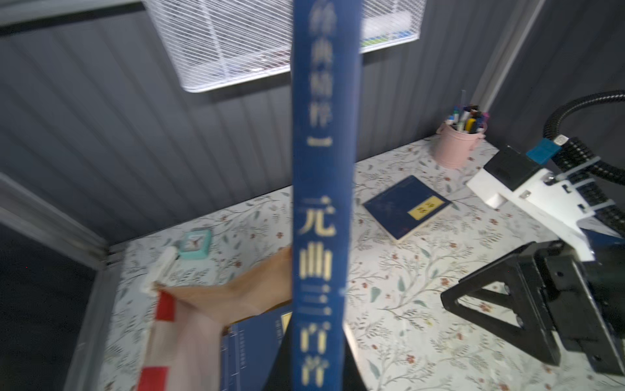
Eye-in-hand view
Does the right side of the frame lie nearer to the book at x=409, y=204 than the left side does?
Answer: Yes.
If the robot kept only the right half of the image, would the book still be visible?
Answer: Yes.
